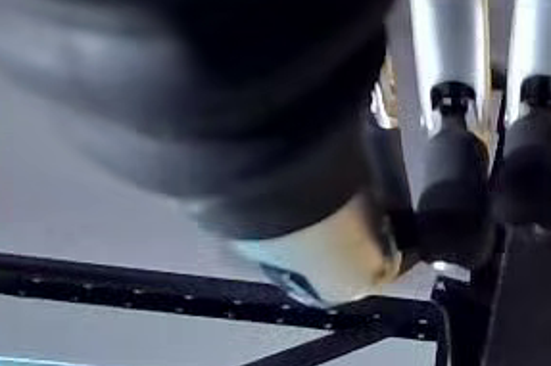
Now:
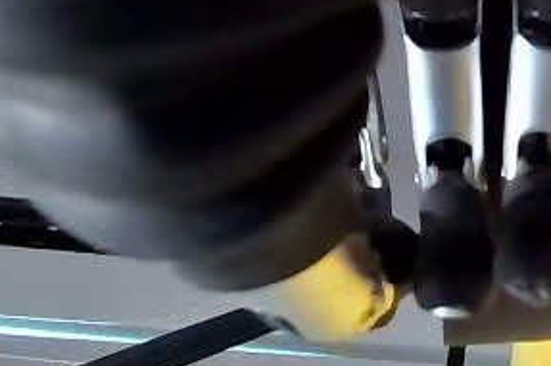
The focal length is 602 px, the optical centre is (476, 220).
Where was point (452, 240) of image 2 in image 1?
moved
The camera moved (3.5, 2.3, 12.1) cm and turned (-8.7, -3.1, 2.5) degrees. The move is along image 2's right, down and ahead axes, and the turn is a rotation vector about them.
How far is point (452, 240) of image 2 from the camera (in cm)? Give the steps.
Match in image 1: it moved, so can't triangulate
Depth by eye ≈ 11.3 cm
